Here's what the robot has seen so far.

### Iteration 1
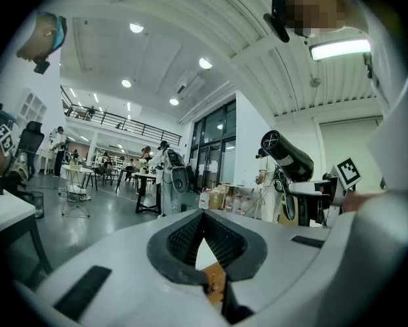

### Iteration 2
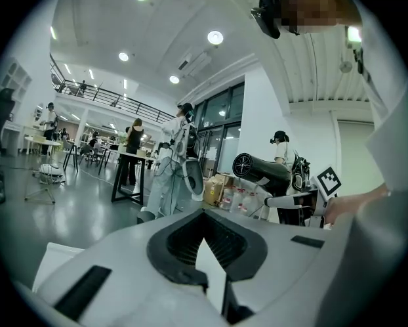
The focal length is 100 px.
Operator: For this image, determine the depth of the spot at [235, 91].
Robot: 11.9 ft
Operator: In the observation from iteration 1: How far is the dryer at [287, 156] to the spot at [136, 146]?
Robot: 22.7 ft
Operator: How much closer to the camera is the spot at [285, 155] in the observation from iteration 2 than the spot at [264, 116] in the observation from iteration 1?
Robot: 3.1 ft
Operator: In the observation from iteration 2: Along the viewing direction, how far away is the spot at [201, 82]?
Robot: 14.5 ft
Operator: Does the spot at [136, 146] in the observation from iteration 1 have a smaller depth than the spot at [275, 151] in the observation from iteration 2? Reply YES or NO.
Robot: NO
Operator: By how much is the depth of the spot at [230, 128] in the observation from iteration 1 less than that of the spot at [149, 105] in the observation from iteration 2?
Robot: 2.6 ft
